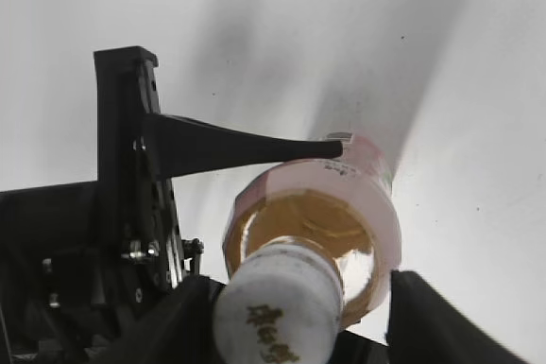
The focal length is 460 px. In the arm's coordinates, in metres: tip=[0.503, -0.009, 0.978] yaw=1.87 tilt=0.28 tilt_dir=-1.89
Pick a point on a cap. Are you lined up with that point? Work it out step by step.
Cap: pixel (279, 326)
Where the gripper would land: (300, 306)
Gap right in the picture ≈ 0.000 m
Gap up in the picture ≈ 0.005 m (measured parallel to the ground, though from here the point appears below the landing spot)
Picture right, in the arm's axes = (cos(yaw), sin(yaw)) = (cos(1.87), sin(1.87)) = (-0.295, 0.956)
Picture up, in the arm's axes = (-sin(yaw), cos(yaw)) = (-0.956, -0.295)
Move = gap right * picture right + gap up * picture up = 0.000 * (-0.295, 0.956) + 0.005 * (-0.956, -0.295) = (-0.005, -0.001) m
Target = tip + move = (0.503, -0.009) + (-0.005, -0.001) = (0.498, -0.010) m
Distance to move = sqrt((-0.005)^2 + (-0.001)^2) = 0.005 m
Lined up (within 0.02 m)? 0.005 < 0.02, so yes
